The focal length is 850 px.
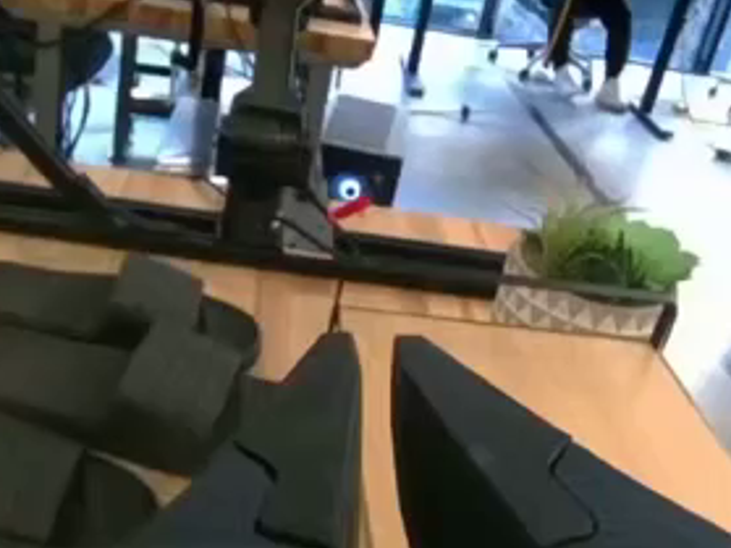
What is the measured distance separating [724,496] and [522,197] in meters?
3.101

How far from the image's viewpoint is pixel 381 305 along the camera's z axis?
82.8 cm

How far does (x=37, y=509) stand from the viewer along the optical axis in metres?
0.446

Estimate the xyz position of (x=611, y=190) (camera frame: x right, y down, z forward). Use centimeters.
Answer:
(107.7, -37.3, 385.1)

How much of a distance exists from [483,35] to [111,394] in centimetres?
479.6

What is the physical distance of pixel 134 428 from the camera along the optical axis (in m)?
0.549

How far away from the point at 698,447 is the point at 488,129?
388.2 centimetres

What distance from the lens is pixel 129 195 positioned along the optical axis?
2.948 feet

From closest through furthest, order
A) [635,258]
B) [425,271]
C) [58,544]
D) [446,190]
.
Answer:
[58,544] → [635,258] → [425,271] → [446,190]

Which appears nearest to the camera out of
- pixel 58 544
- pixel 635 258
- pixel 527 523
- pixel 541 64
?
pixel 527 523

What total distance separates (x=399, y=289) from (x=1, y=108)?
16.39 inches

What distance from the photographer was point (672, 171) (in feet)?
14.080

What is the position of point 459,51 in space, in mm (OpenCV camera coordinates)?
(551, -1323, 5084)

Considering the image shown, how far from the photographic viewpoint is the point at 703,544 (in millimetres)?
64

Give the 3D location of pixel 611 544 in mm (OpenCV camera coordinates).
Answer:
(17, 19, 62)

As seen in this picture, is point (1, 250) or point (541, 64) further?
point (541, 64)

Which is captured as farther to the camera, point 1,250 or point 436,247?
point 436,247

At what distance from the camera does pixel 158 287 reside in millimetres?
674

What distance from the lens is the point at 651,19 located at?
4.864 m

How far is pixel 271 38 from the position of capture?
828mm

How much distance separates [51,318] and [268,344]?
0.181 metres

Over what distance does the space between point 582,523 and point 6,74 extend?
6.925ft

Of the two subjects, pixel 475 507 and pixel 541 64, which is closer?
pixel 475 507
